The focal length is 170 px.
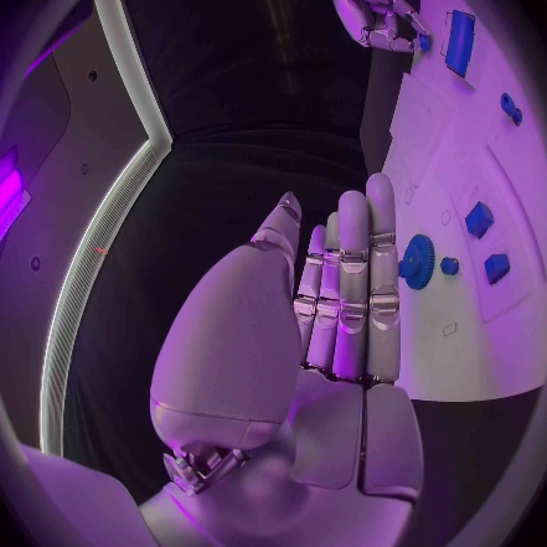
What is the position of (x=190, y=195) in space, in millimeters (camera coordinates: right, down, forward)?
(-537, -403, 980)

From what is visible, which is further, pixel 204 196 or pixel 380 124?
pixel 204 196

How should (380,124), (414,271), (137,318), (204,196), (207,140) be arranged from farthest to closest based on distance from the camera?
(207,140) → (204,196) → (137,318) → (380,124) → (414,271)

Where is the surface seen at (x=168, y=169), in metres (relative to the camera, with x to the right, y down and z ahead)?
(-0.891, -0.701, 1.171)

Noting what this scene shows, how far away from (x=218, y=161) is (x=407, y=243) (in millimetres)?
1178

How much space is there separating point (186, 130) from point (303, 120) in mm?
1066

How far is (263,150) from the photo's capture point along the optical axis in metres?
1.014

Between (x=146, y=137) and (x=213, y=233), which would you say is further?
(x=146, y=137)

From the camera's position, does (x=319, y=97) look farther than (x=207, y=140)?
No

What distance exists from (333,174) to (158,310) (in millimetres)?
1092

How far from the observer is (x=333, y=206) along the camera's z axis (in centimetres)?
77.3

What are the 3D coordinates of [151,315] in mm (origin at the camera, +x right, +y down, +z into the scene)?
(-615, 174, 725)

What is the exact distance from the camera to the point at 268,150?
39.62 inches

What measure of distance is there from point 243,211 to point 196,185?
44.0 cm

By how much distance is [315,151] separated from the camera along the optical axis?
0.936 m

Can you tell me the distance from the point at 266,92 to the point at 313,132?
39.7cm

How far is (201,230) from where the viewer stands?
85.5 cm

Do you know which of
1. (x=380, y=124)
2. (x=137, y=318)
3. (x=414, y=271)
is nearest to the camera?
(x=414, y=271)

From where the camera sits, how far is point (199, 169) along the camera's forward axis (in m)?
1.069

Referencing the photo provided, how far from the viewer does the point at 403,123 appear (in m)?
0.218

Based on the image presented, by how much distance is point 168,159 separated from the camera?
4.076ft

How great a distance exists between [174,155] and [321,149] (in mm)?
1257

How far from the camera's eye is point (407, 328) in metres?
0.211
